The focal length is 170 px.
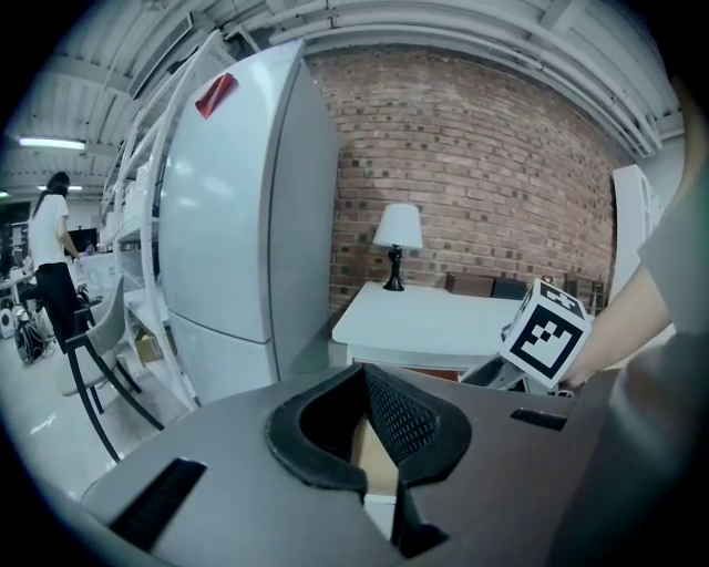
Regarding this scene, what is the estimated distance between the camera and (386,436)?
0.071m

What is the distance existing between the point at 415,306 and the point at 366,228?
49.2 centimetres

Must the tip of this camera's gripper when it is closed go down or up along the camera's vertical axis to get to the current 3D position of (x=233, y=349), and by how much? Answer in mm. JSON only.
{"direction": "down", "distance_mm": 123}

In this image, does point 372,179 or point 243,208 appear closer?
point 243,208

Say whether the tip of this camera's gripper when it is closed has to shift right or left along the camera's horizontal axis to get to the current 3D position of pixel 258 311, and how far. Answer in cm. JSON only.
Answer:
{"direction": "left", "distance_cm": 22.5}

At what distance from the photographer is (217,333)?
1.197 feet

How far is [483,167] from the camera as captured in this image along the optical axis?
2.177ft

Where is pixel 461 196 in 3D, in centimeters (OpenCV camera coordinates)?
(52.8, -44.3, 72.2)

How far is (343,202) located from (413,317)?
0.688 meters

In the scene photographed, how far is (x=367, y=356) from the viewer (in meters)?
0.384

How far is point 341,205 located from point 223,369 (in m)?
0.867

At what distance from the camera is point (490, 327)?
1.257ft

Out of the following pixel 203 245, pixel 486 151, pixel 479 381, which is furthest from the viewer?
pixel 486 151

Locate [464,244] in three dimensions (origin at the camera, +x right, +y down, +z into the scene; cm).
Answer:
(54.9, -20.0, 76.8)

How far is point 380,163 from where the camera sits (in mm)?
756

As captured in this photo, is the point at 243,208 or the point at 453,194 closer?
the point at 243,208

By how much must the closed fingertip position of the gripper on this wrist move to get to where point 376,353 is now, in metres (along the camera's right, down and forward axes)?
(0.034, 0.115, 0.267)

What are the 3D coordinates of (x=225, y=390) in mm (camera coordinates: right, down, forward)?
(-452, 367, 422)

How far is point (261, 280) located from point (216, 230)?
16.8cm

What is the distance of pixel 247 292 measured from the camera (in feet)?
1.070

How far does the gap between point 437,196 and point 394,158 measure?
0.959 feet

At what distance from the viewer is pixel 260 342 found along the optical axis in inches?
13.68

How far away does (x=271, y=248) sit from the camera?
1.189 feet

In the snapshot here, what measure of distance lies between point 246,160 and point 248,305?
0.318m

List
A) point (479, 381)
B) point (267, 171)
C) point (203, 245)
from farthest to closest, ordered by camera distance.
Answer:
point (203, 245) > point (267, 171) > point (479, 381)

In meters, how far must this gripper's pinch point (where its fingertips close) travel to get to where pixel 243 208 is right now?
0.369

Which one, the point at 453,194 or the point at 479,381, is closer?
the point at 479,381
